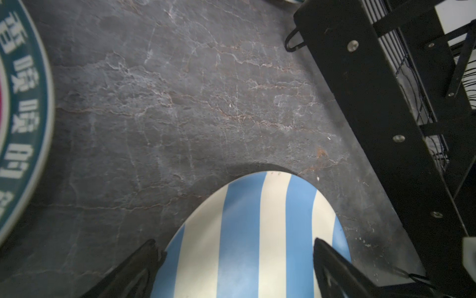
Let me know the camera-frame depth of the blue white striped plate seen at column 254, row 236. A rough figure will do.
0.13 m

